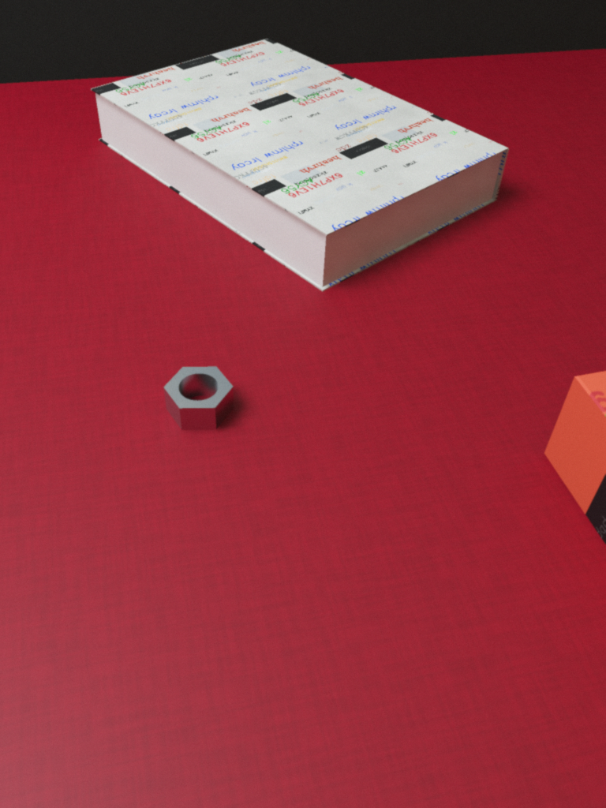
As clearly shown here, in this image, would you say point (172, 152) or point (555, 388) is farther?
point (172, 152)

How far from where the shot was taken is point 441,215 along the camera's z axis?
44.4 cm

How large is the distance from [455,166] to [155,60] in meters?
0.432

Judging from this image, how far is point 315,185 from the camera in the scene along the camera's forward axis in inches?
16.15

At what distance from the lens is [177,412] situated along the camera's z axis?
12.68 inches

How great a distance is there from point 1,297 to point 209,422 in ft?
0.471

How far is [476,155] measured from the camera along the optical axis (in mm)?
443

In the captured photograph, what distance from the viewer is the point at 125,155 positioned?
1.629ft

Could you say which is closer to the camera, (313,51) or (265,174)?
(265,174)

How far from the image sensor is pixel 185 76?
507mm

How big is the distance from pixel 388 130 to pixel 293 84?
86mm

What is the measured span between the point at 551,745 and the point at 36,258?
1.110 ft

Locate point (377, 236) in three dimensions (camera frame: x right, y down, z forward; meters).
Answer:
(0.040, -0.091, 0.411)

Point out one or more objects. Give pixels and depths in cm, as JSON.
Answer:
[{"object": "nut", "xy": [199, 387], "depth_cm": 33.8}]

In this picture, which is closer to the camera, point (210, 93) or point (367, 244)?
point (367, 244)

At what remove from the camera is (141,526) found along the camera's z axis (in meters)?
0.290

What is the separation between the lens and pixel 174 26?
2.368ft

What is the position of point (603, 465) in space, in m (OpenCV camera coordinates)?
(0.112, 0.023, 0.285)
